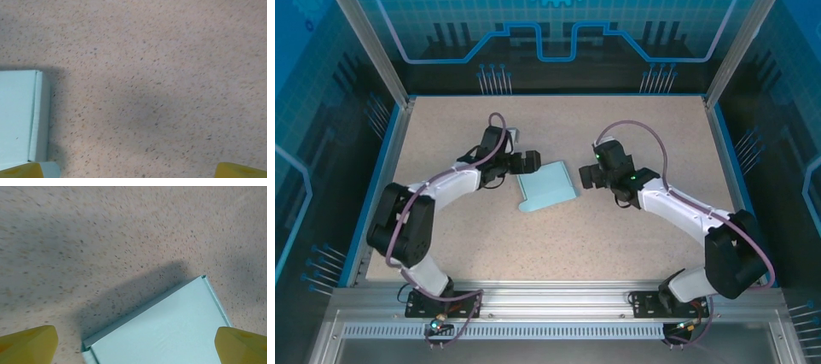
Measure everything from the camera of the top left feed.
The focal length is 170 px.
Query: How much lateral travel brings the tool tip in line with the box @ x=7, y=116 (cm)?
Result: 12.7 left
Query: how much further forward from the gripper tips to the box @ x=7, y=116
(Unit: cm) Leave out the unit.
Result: 9.0
